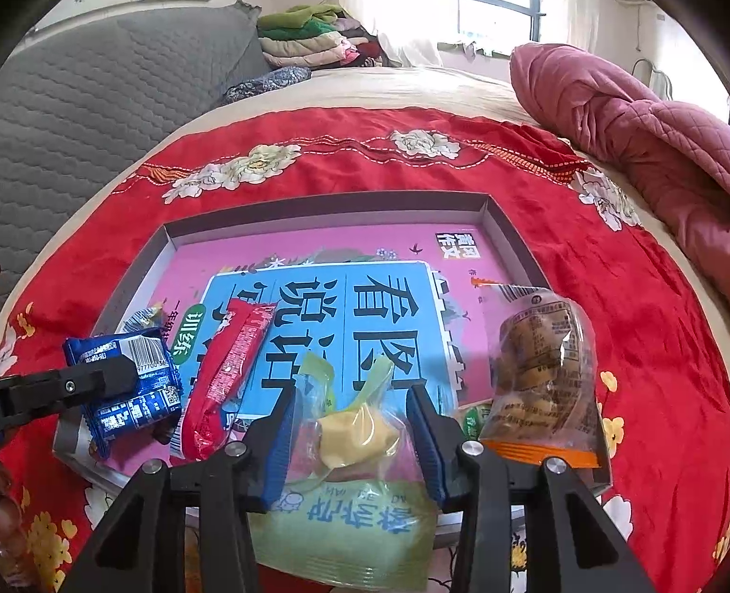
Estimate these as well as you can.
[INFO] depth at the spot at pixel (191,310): 18.6 cm
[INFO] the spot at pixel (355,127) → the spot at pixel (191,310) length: 36.8 cm
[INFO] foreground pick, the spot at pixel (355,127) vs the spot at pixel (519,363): The spot at pixel (519,363)
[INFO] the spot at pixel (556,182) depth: 30.1 cm
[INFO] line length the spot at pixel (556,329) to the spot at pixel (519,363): 2.0 cm
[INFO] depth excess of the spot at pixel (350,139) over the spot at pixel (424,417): 26.6 cm
